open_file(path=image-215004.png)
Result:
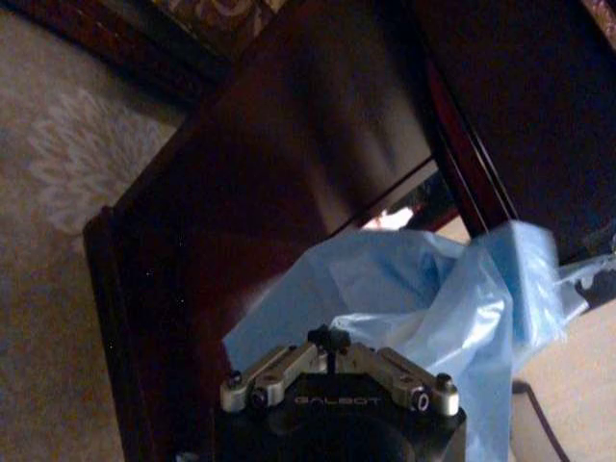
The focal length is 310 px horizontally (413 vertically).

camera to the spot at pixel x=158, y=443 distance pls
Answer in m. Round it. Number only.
0.52

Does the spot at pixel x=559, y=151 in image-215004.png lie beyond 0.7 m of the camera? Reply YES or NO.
NO

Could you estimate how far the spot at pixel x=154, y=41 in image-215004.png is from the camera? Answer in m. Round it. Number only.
0.80

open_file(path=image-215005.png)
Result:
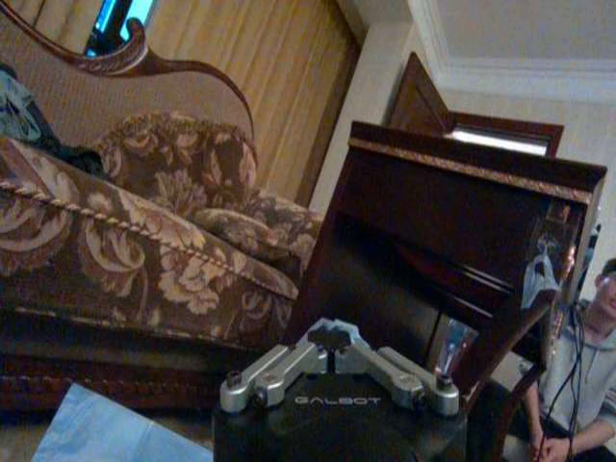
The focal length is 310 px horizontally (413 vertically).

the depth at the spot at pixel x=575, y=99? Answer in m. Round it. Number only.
2.61

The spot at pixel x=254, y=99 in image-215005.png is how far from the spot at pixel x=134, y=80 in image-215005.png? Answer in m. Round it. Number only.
1.30

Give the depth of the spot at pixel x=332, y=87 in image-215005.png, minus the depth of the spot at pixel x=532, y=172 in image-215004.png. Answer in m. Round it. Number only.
3.07

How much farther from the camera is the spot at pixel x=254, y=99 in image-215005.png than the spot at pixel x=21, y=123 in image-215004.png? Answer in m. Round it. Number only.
2.09

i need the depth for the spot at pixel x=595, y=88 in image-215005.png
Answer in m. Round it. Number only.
2.56

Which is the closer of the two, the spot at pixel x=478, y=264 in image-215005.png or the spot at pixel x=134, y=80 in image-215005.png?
spot at pixel x=478, y=264 in image-215005.png

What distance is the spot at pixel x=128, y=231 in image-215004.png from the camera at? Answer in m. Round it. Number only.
0.62

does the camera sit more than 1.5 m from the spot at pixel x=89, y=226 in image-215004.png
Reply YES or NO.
NO

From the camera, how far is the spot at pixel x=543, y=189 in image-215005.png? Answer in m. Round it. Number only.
0.50

